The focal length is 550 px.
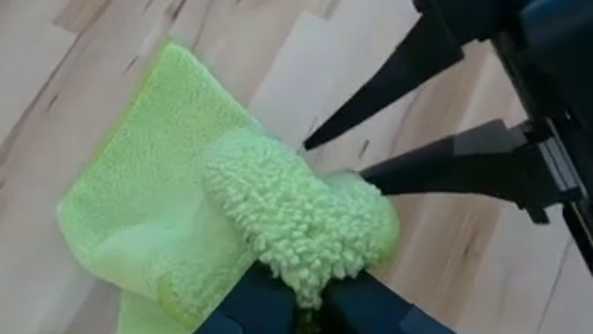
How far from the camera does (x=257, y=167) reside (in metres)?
0.110

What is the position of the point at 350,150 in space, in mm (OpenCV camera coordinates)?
(34, -10, 362)

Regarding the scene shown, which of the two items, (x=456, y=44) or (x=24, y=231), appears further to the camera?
(x=24, y=231)

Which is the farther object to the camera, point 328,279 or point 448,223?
point 448,223

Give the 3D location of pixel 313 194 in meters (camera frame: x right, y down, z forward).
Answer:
(0.003, 0.005, 0.103)

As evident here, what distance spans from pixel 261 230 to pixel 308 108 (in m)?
0.275

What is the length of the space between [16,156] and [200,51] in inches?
5.57

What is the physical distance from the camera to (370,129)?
0.368 meters

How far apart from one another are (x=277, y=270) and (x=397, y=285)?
0.261m

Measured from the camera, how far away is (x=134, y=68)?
0.368 metres

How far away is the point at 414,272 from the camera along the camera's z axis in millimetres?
339

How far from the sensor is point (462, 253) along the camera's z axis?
34.5 centimetres

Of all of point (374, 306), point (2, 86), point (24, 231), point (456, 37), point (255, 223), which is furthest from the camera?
point (2, 86)

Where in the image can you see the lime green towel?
[163,198]

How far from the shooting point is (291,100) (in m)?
0.370

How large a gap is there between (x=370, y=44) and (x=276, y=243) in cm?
31.6

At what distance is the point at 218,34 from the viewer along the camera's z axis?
382 millimetres

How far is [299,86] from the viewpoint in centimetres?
37.4
